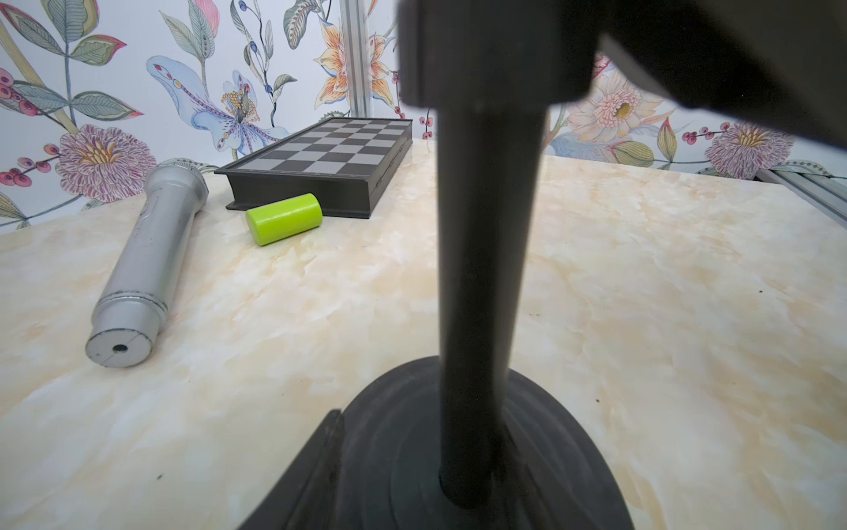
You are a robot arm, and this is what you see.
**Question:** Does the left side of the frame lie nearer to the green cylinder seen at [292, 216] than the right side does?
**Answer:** Yes

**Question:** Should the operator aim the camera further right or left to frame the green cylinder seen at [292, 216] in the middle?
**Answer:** Left

